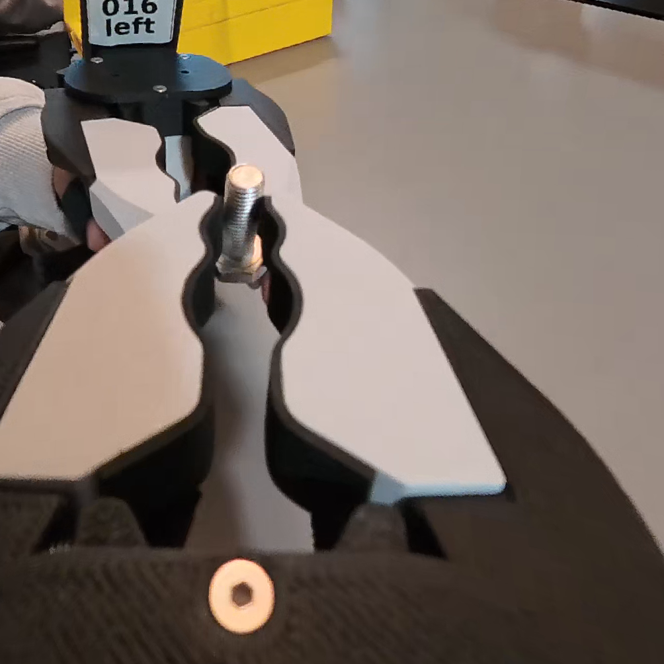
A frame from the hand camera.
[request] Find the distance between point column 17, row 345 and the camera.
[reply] 8 cm
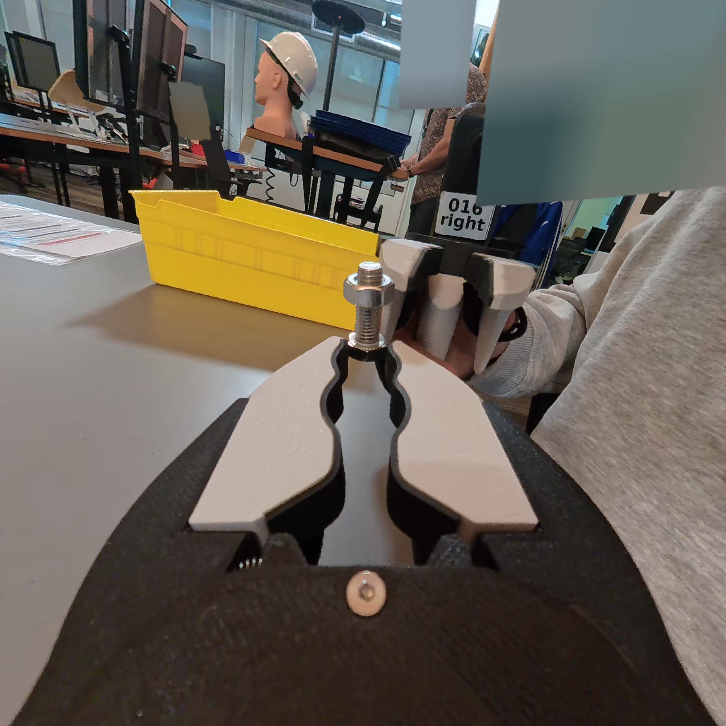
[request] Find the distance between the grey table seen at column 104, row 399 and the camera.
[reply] 24 cm
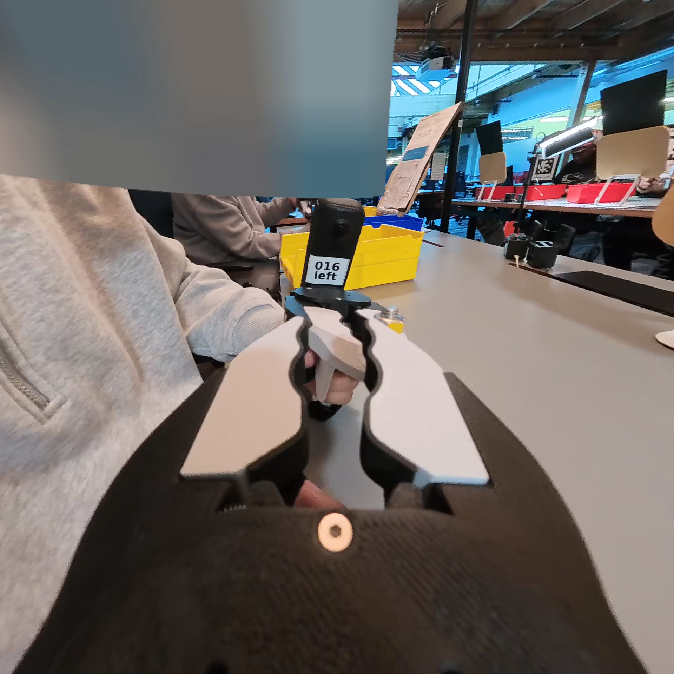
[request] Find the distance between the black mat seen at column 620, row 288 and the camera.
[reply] 54 cm
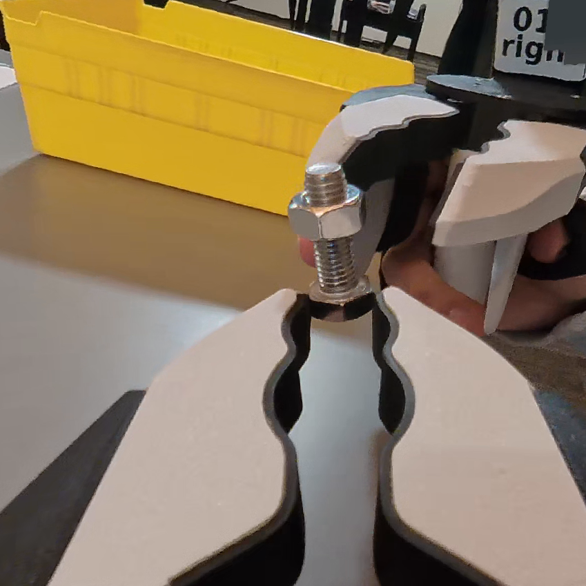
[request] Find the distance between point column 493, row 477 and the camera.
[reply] 7 cm
